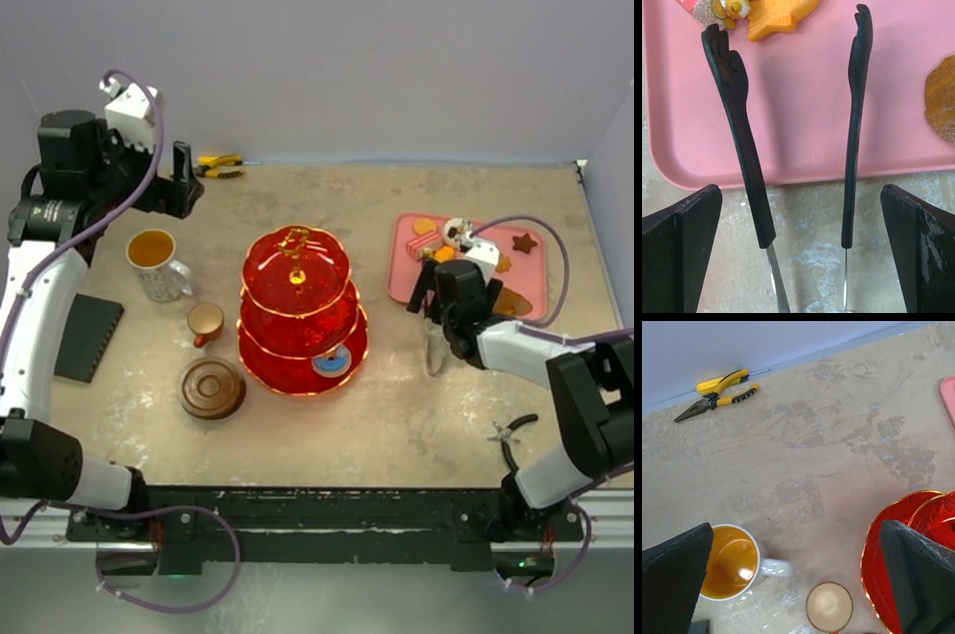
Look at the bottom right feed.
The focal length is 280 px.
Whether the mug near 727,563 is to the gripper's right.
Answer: no
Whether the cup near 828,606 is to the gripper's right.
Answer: yes
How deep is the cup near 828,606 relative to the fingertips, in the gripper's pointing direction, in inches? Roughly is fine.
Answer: Approximately 2 in.
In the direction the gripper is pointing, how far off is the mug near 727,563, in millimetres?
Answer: It's 112 mm.
